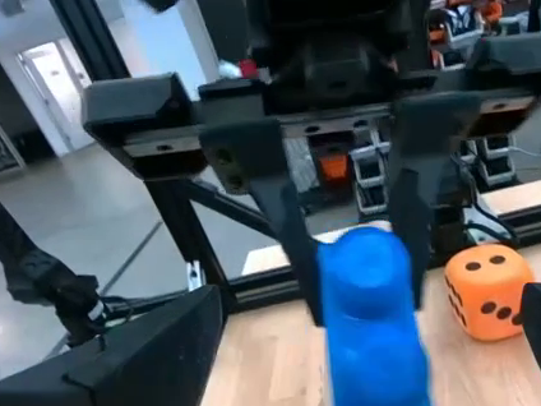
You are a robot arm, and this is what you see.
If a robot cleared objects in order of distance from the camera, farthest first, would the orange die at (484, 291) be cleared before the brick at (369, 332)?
yes
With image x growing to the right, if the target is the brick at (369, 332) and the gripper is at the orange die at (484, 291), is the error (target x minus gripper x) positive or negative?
negative
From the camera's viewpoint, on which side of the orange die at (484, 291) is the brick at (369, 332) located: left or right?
left
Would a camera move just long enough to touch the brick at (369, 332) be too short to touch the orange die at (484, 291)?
yes
